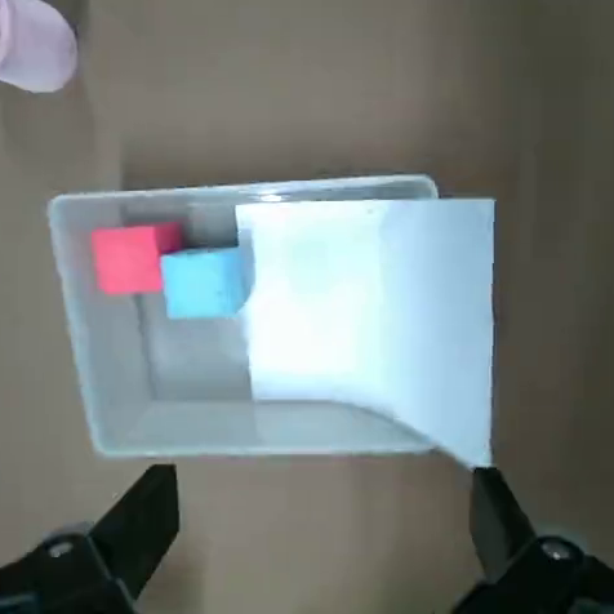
To approach the blue block at pixel (205, 280), should a gripper at the image's centre head left or right in the picture? -> left
To come at the blue block at pixel (205, 280) from its side facing away from the gripper, should you approach it from its right or left, in the camera's view? -> left
